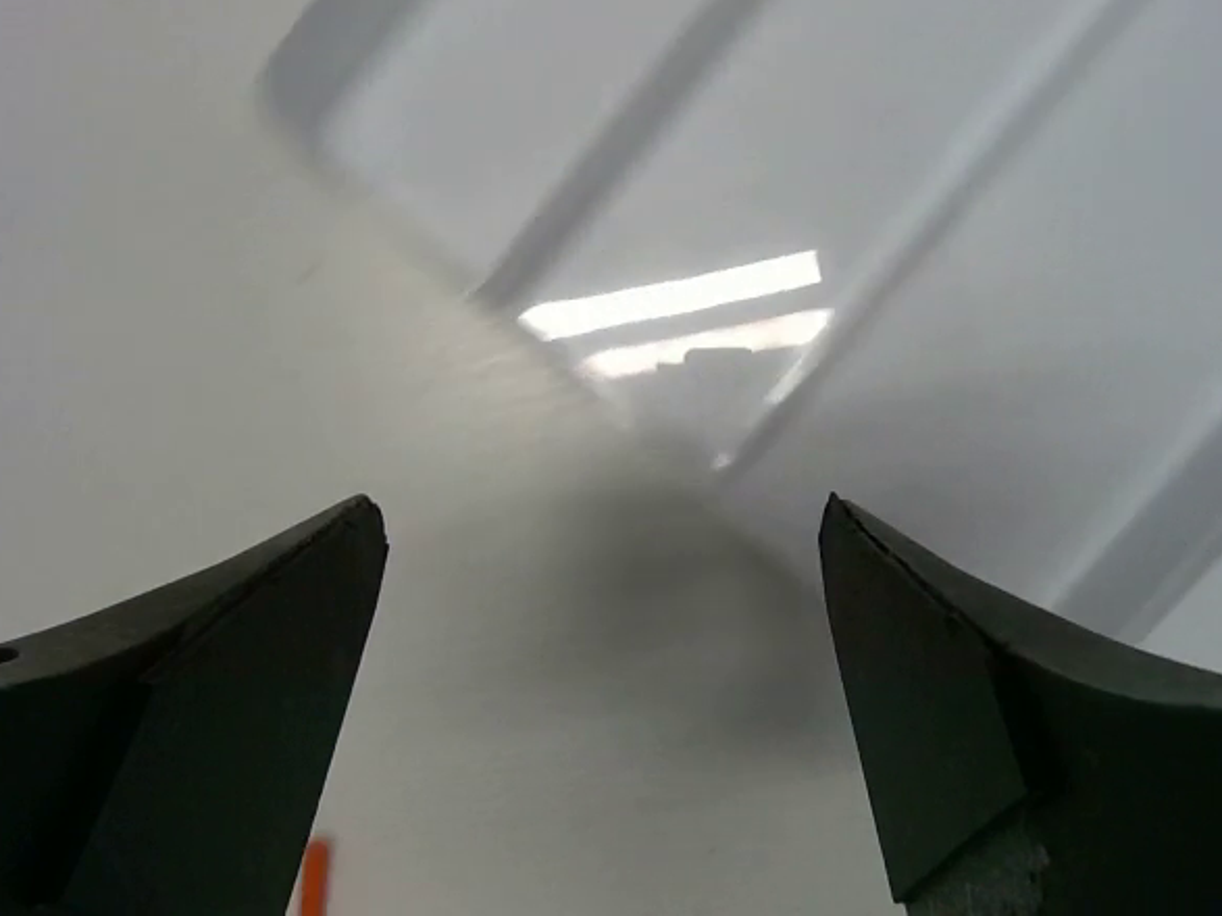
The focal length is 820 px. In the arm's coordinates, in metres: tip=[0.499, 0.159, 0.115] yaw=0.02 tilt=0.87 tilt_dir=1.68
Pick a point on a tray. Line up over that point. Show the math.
Tray: pixel (575, 42)
Going straight down, the gripper lands at: (647, 477)
Error right in the picture ≈ -0.022 m
Error up in the picture ≈ 0.128 m
Picture right, in the arm's axes = (cos(yaw), sin(yaw)) = (cos(0.02), sin(0.02)) = (1.000, 0.020)
Picture up, in the arm's axes = (-sin(yaw), cos(yaw)) = (-0.020, 1.000)
Move = error right * picture right + error up * picture up = -0.022 * (1.000, 0.020) + 0.128 * (-0.020, 1.000) = (-0.025, 0.128) m
Goal = tip + move = (0.499, 0.159) + (-0.025, 0.128) = (0.474, 0.287) m
Length of the move = sqrt((-0.025)^2 + 0.128^2) = 0.130 m
Lined up already (within 0.02 m)? 0.130 >= 0.02, so no
